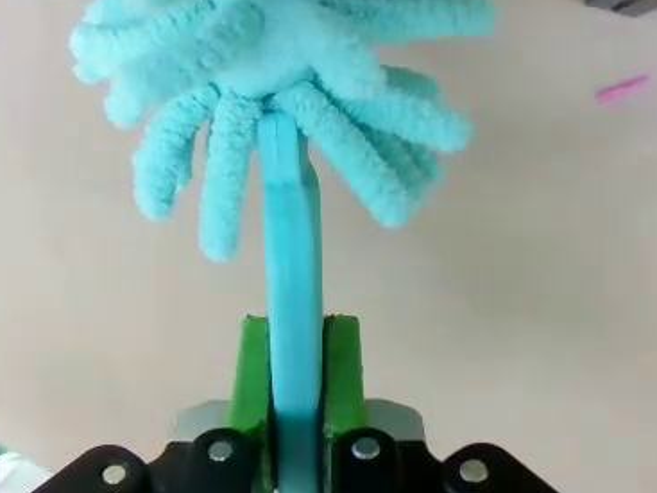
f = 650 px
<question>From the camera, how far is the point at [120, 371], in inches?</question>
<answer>The camera is 17 in from the point at [120, 371].</answer>
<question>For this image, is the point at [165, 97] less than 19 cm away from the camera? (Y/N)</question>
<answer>Y</answer>
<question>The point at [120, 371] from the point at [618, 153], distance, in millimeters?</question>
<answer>It comes to 346 mm.</answer>
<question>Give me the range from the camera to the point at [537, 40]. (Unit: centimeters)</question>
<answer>30 cm from the camera.</answer>
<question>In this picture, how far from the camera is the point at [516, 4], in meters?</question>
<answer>That's 0.29 m.</answer>
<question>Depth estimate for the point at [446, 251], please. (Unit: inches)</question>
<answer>Estimated at 14 in.</answer>
